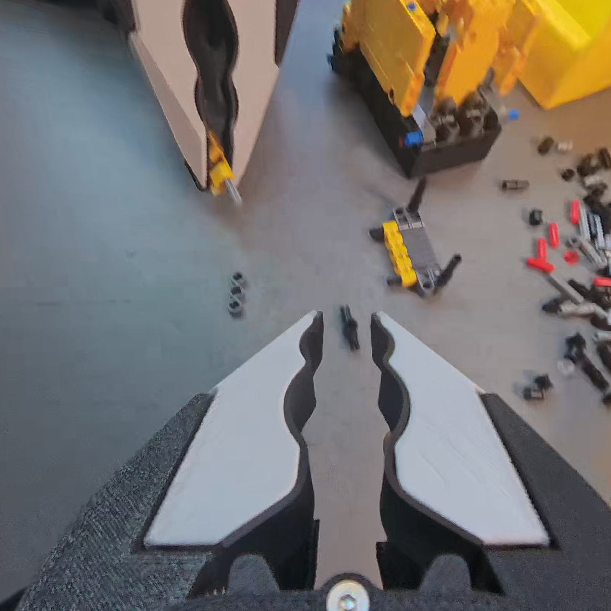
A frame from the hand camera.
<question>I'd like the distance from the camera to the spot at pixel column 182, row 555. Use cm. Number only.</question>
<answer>5.9</answer>
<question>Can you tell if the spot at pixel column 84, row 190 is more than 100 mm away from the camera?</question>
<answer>yes</answer>
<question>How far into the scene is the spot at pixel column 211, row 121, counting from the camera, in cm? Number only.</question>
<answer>25.5</answer>
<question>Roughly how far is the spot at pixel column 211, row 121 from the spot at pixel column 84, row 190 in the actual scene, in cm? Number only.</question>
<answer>8.2</answer>
